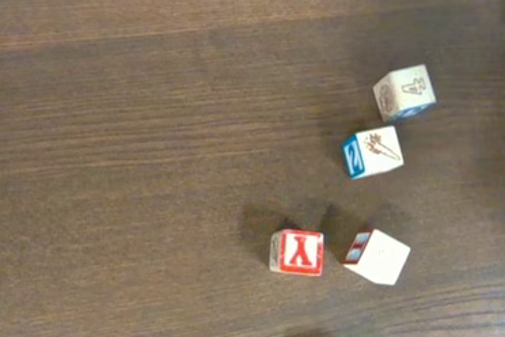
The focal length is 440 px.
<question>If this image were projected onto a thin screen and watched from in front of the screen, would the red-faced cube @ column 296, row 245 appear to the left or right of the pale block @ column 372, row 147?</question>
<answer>Left.</answer>
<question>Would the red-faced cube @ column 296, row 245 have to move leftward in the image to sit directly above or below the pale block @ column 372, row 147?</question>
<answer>No.</answer>
